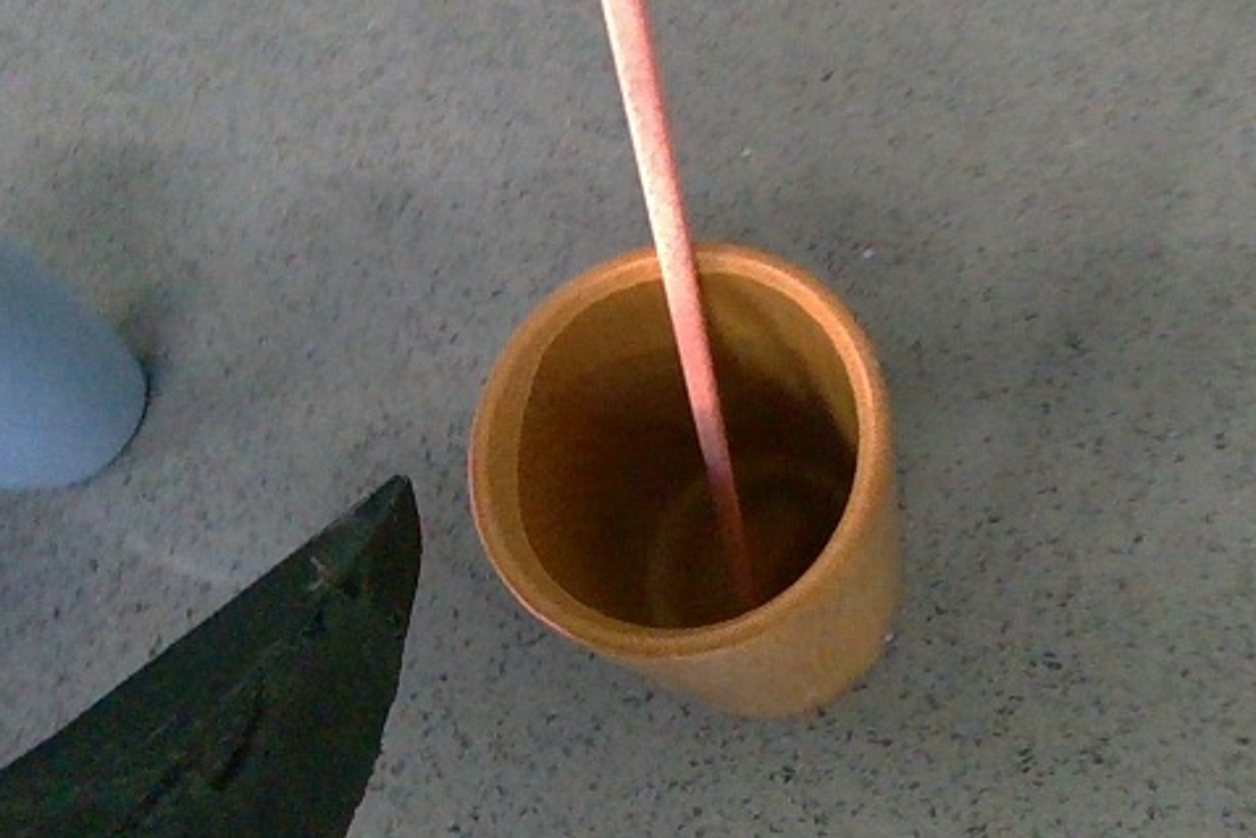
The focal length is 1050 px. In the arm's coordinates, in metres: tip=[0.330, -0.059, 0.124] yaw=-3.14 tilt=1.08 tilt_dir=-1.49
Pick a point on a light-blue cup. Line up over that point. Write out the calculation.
Light-blue cup: at (19, 384)
Spot straight below the gripper: (880, 767)
Error right in the picture ≈ -0.245 m
Error up in the picture ≈ 0.095 m
Picture right, in the arm's axes = (cos(yaw), sin(yaw)) = (cos(-3.14), sin(-3.14)) = (-1.000, -0.002)
Picture up, in the arm's axes = (-sin(yaw), cos(yaw)) = (0.002, -1.000)
Move = error right × picture right + error up × picture up = -0.245 × (-1.000, -0.002) + 0.095 × (0.002, -1.000) = (0.245, -0.095) m
New position = tip + move = (0.330, -0.059) + (0.245, -0.095) = (0.575, -0.154) m
Distance to move = √(0.245² + (-0.095)²) = 0.263 m
Already lined up (within 0.02 m)? 0.263 ≥ 0.02, so no
